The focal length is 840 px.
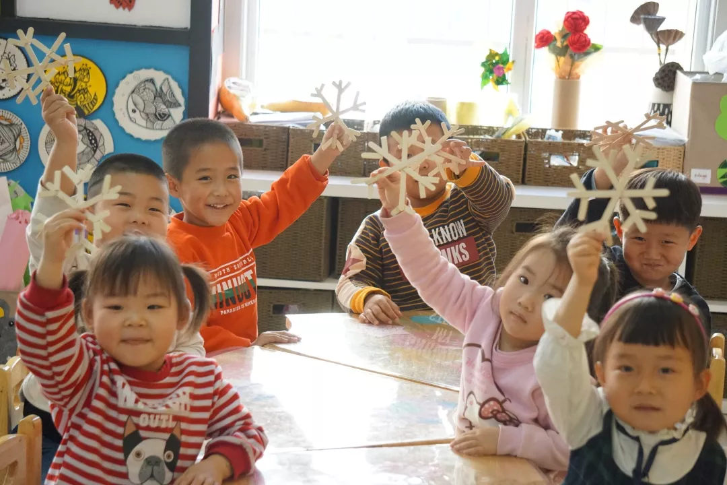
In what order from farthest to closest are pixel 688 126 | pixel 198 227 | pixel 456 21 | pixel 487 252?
pixel 456 21 → pixel 688 126 → pixel 487 252 → pixel 198 227

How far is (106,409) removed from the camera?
45.6 inches

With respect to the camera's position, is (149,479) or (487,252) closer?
(149,479)

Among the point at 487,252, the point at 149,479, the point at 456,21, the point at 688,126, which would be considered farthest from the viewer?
the point at 456,21

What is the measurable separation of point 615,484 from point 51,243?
776 mm

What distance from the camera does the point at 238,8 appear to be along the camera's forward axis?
3492mm

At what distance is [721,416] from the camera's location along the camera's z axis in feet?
3.73

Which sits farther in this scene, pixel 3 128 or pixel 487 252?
pixel 3 128

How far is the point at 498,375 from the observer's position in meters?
1.37

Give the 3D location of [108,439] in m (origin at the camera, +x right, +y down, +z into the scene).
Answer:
(-0.35, 0.27, 1.15)

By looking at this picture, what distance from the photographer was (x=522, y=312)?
1.32 metres

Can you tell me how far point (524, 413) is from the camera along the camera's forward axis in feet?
4.38

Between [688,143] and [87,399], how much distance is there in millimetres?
2439

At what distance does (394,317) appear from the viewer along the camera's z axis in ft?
6.70

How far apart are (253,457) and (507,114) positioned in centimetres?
245

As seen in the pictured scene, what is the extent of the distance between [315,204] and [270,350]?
1.31 m

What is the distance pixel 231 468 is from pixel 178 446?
81 millimetres

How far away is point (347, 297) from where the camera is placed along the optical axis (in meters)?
2.11

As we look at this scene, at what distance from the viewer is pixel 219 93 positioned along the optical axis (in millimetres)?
3416

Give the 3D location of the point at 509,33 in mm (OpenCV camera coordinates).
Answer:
(617, -880, 3557)

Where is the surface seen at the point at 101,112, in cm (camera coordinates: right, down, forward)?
(-94, -47, 304)

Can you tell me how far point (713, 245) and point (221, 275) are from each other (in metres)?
1.96

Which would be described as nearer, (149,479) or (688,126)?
(149,479)
